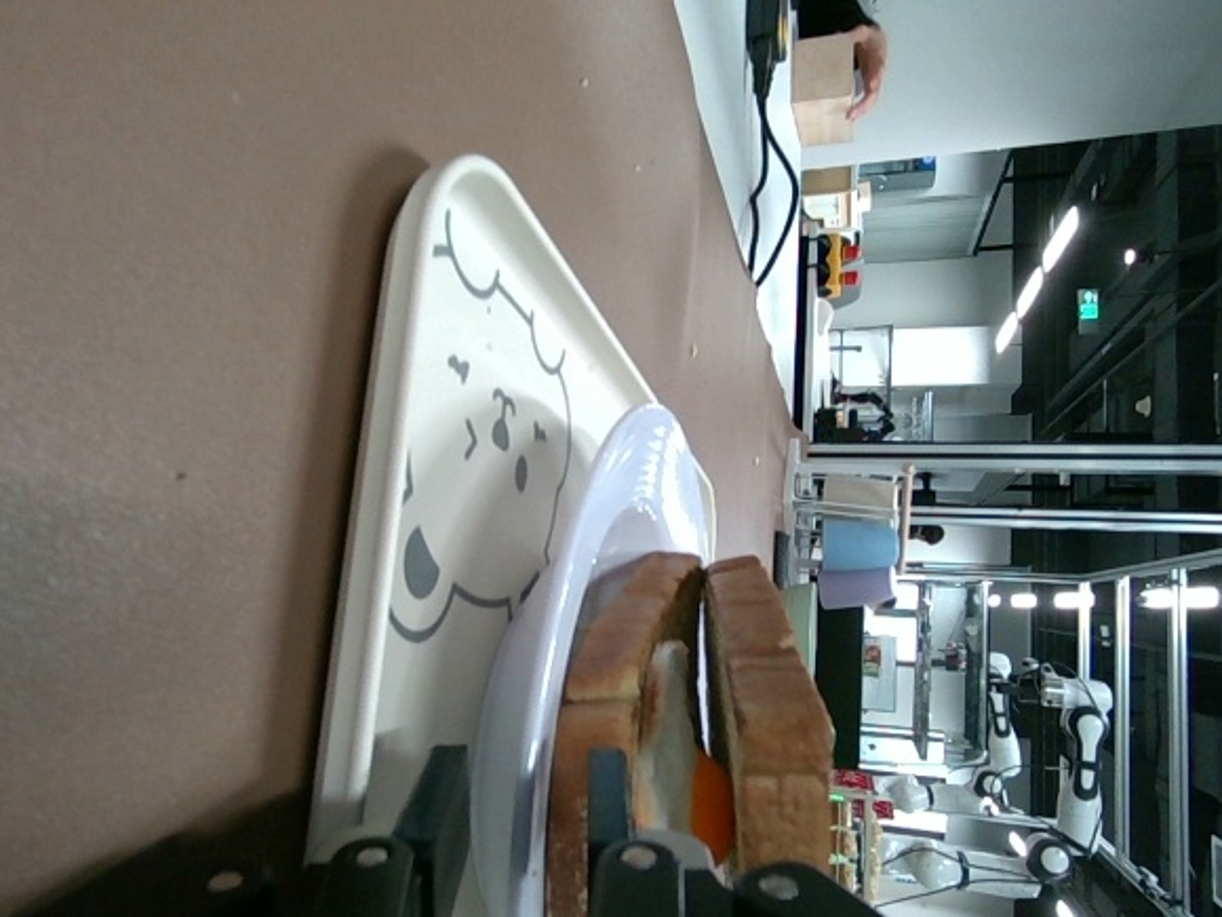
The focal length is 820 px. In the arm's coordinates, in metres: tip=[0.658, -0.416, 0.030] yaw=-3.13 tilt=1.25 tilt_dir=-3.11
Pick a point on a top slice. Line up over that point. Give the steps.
Top slice: at (767, 675)
Spot straight below the gripper: (382, 804)
Error right in the picture ≈ 0.058 m
Error up in the picture ≈ 0.018 m
Picture right, in the arm's axes = (cos(yaw), sin(yaw)) = (cos(-3.13), sin(-3.13)) = (-1.000, -0.012)
Picture up, in the arm's axes = (-sin(yaw), cos(yaw)) = (0.012, -1.000)
Move = error right × picture right + error up × picture up = 0.058 × (-1.000, -0.012) + 0.018 × (0.012, -1.000) = (-0.058, -0.019) m
Target = tip + move = (0.658, -0.416) + (-0.058, -0.019) = (0.600, -0.435) m
Distance to move = √((-0.058)² + (-0.019)²) = 0.061 m
Already lined up (within 0.02 m)? 0.061 ≥ 0.02, so no
